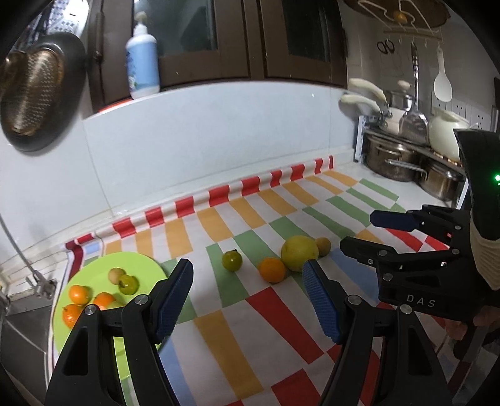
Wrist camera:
Input: Starting from the middle of the photo, should the arm slide left or right to touch the green plate at (137, 265)?
A) right
B) left
Output: B) left
Input: If you covered the left half of this photo with your hand, would most of the green plate at (137, 265) still be visible?
A) yes
B) no
Output: B) no
